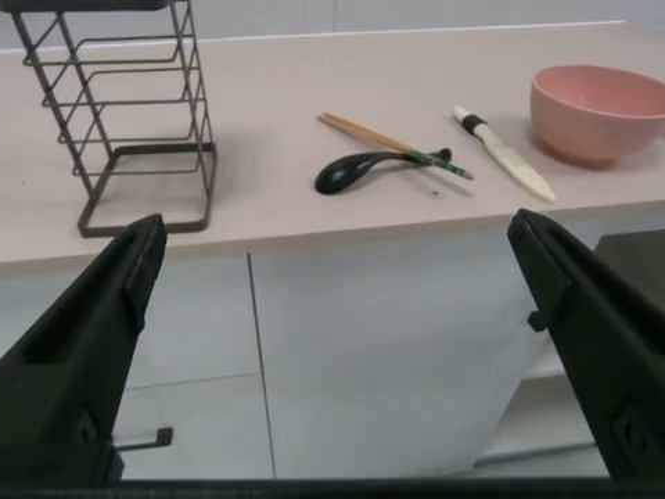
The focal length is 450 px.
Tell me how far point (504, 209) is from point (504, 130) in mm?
181

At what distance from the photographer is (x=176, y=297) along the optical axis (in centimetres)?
45.5

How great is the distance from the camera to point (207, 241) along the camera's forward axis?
40.2 cm

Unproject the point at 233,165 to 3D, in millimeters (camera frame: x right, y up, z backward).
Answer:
(-112, 93, -504)

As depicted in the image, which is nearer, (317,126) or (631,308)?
(631,308)

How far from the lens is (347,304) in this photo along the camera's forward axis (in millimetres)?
508

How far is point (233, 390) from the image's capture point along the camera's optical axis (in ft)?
1.93

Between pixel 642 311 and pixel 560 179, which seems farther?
pixel 560 179

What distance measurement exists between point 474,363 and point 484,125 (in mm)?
322

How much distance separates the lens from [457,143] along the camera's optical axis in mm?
558

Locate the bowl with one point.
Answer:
(603, 111)

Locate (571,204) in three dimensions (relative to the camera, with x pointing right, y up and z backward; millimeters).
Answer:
(235, 44, -464)

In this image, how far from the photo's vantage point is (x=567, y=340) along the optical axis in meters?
0.11

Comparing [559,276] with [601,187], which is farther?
[601,187]

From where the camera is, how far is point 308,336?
535mm

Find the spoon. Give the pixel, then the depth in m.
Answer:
(342, 173), 0.460 m

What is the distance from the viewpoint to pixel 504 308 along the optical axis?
57.0 centimetres

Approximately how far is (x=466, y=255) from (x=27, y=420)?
462mm

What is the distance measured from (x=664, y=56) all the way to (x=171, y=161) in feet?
2.89

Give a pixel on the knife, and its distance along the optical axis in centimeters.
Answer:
[503, 150], 52.7 centimeters
